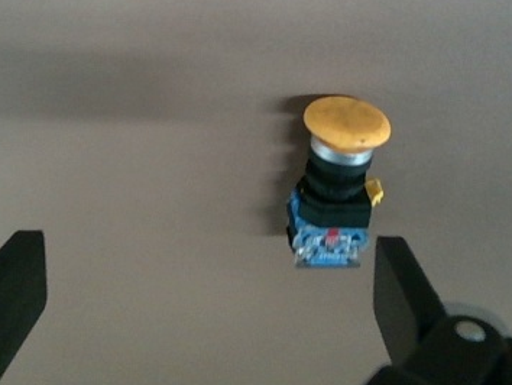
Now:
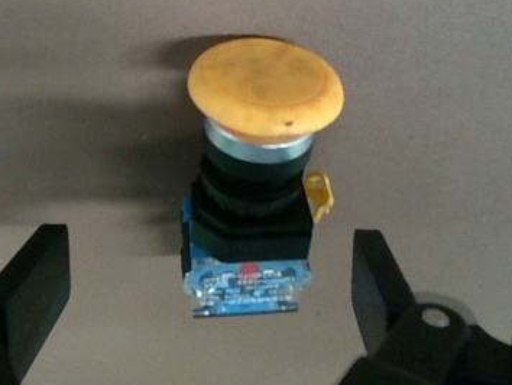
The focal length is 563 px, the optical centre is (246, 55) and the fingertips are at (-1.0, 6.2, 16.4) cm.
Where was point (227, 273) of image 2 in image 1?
[319, 235]
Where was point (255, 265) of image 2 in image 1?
[336, 231]
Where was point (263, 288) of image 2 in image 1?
[340, 248]
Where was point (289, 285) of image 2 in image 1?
[356, 247]
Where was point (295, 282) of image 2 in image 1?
[359, 245]
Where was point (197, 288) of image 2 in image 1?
[300, 246]
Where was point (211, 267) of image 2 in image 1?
[310, 230]
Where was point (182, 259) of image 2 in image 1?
[289, 231]
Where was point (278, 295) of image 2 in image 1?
[348, 254]
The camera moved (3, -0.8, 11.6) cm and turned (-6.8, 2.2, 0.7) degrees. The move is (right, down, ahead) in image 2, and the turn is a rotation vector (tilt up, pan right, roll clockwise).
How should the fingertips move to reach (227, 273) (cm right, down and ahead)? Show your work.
Same point in image 1: (319, 235)
Lens distortion: small
Without the rotation = (319, 235) rotated by (6.8, -2.2, -0.7) degrees = (297, 162)
Parallax in y = 162 - 273 = -111 px
Pixels from centre = 162 - 55 = 107 px
Depth = (focal length * move down - pixels from centre * move ahead) / parallax = (563 * (-0.8) - 107 * 11.6) / (-111) = (-450.4 - 1241.2) / (-111) = -1691.6 / (-111) = 15.2 cm
Right of the camera = (x - centre x) * depth / focal length = (227 - 246) * 15.2 / 563 = -0.5 cm
Down from the camera = (y - centre y) * depth / focal length = (273 - 55) * 15.2 / 563 = 5.9 cm
From the fingertips = (right, down, depth) - fingertips = (-0.5, 5.9, 15.2) - (-1.0, 6.2, 16.4) = (0.5, -0.3, -1.2) cm
Between the fingers? yes
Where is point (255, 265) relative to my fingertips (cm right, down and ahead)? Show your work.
Same point in image 1: (336, 231)
Lens distortion: small
Without the rotation = (336, 231) rotated by (6.8, -2.2, -0.7) degrees = (313, 158)
Parallax in y = 158 - 265 = -107 px
Pixels from centre = 158 - 55 = 103 px
Depth = (focal length * move down - pixels from centre * move ahead) / parallax = (563 * (-0.8) - 103 * 11.6) / (-107) = (-450.4 - 1194.8) / (-107) = -1645.2 / (-107) = 15.4 cm
Right of the camera = (x - centre x) * depth / focal length = (255 - 246) * 15.4 / 563 = 0.2 cm
Down from the camera = (y - centre y) * depth / focal length = (265 - 55) * 15.4 / 563 = 5.7 cm
From the fingertips = (right, down, depth) - fingertips = (0.2, 5.7, 15.4) - (-1.0, 6.2, 16.4) = (1.2, -0.5, -1.0) cm
Between the fingers? yes
